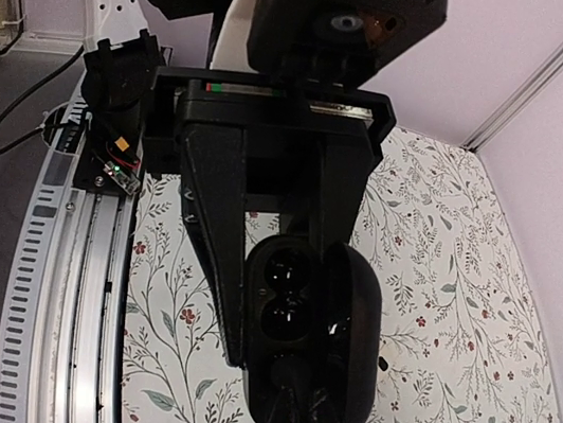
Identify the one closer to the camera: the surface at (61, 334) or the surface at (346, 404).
The surface at (346, 404) is nearer the lens.

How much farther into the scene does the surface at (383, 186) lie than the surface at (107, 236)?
The surface at (383, 186) sits 206 mm further back.

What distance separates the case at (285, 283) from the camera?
I'd say 109 mm.

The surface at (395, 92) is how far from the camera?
Roughly 698 mm.

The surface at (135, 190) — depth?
Around 408 mm.

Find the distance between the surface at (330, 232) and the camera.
Close to 118 mm.

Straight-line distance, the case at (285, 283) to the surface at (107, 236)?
About 328 mm apart.

